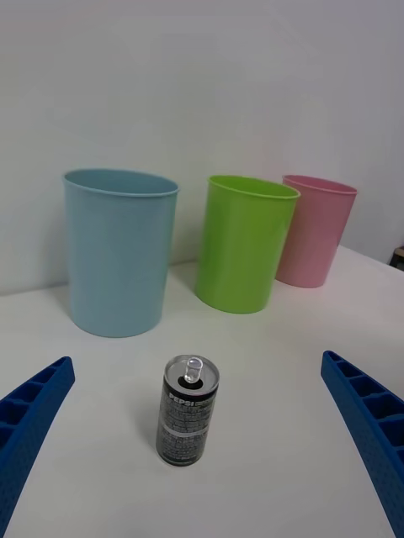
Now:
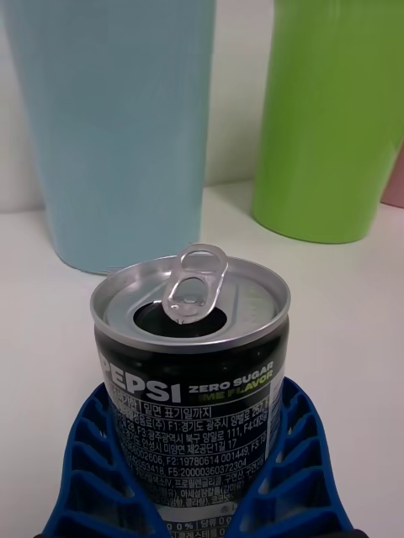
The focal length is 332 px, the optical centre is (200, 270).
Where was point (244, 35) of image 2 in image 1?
[191, 180]
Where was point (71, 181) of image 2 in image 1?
[97, 288]
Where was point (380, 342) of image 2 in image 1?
[259, 373]
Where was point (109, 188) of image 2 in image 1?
[118, 292]
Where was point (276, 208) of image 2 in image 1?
[211, 292]
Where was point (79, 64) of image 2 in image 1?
[111, 238]
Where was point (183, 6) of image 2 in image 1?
[162, 213]
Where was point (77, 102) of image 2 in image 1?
[107, 253]
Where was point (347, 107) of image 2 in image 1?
[247, 242]
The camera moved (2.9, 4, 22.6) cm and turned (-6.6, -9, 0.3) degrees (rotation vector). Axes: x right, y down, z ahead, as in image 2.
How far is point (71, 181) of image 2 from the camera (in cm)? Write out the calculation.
Same point in image 1: (97, 288)
Lens distortion: small
Without the rotation = (97, 288) rotated by (6.6, 9, -0.3) degrees = (152, 250)
Shift in x = 152 - 71 = 81 px
Pixels from centre = 152 - 200 = -48 px
Depth = (focal length * move right - pixels from centre * move ahead) / shift = (332 * 2.9 - (-48) * 22.6) / 81 = (962.8 - (-1084.8)) / 81 = 2047.6 / 81 = 25.3 cm
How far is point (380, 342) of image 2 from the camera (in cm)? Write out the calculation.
Same point in image 1: (259, 373)
Lens distortion: small
Without the rotation = (259, 373) rotated by (6.6, 9, -0.3) degrees = (313, 335)
Shift in x = 313 - 380 = -67 px
Pixels from centre = 313 - 200 = 113 px
Depth = (focal length * move right - pixels from centre * move ahead) / shift = (332 * 2.9 - 113 * 22.6) / (-67) = (962.8 - 2553.8) / (-67) = -1591 / (-67) = 23.7 cm
